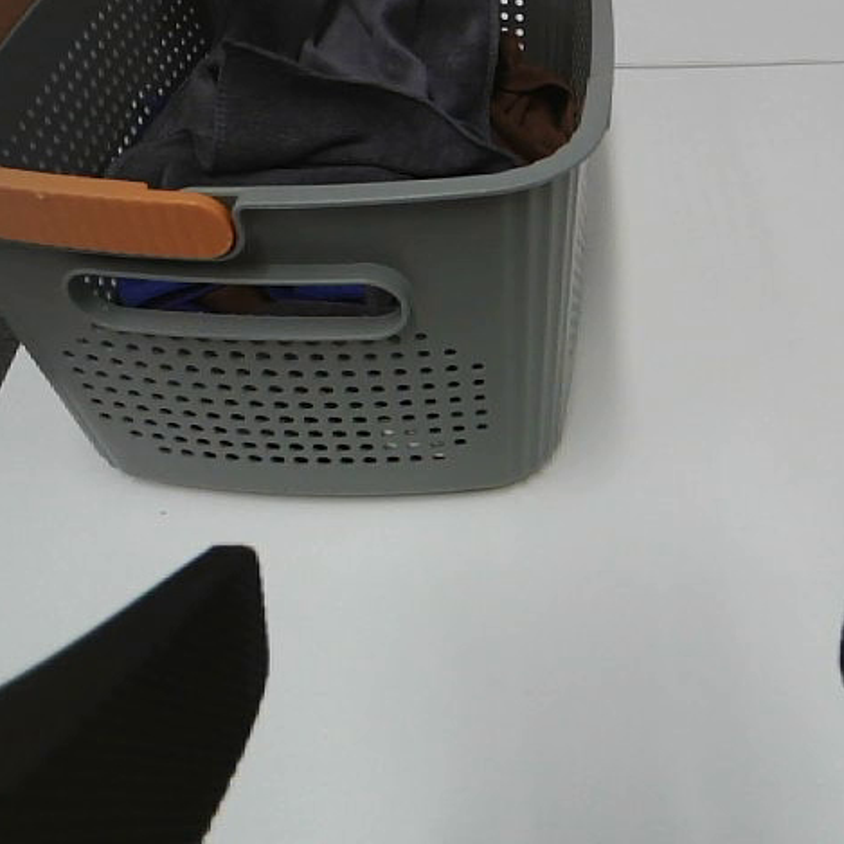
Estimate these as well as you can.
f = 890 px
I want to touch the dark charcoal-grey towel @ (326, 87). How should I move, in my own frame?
left 4.3 in, then up 1.9 in, then forward 14.4 in
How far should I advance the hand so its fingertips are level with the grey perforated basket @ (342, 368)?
8.9 in
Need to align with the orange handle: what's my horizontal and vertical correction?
left 5.5 in, then up 0.7 in
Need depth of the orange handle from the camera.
11.1 in
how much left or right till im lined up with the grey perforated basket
left 3.1 in
